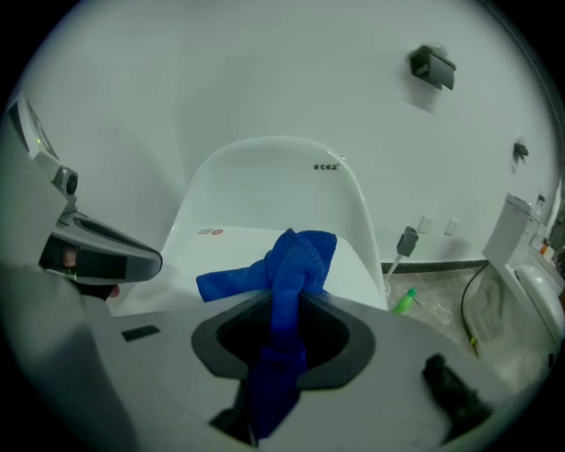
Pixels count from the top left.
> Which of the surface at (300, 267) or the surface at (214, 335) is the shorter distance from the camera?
The surface at (214, 335)
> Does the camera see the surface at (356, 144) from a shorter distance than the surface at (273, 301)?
No
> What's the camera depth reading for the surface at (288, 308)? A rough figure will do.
4 inches
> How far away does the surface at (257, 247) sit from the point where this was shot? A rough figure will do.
8 inches
